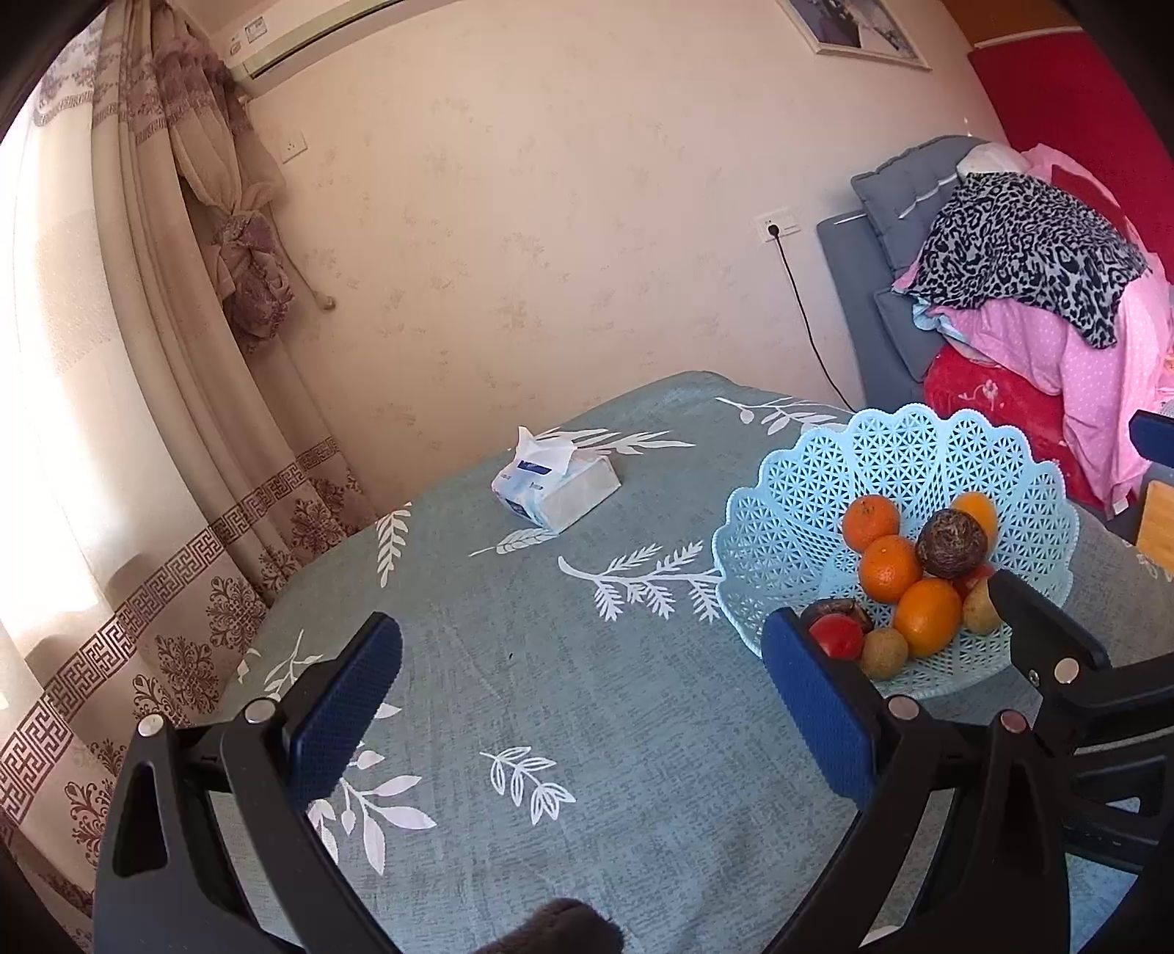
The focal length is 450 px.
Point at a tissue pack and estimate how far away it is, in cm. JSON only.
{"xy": [552, 481], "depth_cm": 44.2}
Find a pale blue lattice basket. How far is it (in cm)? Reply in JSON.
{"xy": [780, 551], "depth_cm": 26.7}
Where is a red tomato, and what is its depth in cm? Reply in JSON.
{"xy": [837, 634], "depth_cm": 16.9}
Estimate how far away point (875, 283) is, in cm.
119.8
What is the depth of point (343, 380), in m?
1.117
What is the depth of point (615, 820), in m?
0.178
